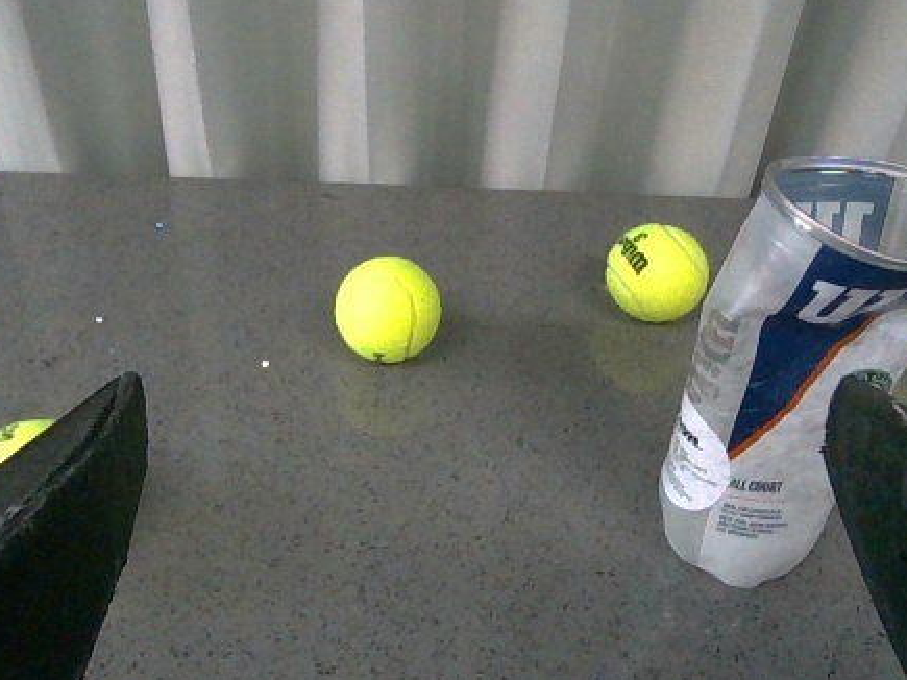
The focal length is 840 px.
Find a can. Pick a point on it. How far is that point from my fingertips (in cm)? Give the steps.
Where the fingertips would meet: at (476, 410), depth ≈ 10.2 cm
Can: at (801, 372), depth ≈ 33.9 cm
Forward = object depth - fingertip depth = 33.9 - 10.2 = 23.7 cm
Right of the fingertips ≈ 15.4 cm
Down from the fingertips ≈ 3.5 cm
Distance = √(forward² + right² + down²) = √(23.7² + 15.4² + 3.5²) = 28.5 cm
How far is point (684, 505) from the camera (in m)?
0.400
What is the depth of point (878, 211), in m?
0.347
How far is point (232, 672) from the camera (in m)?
0.358
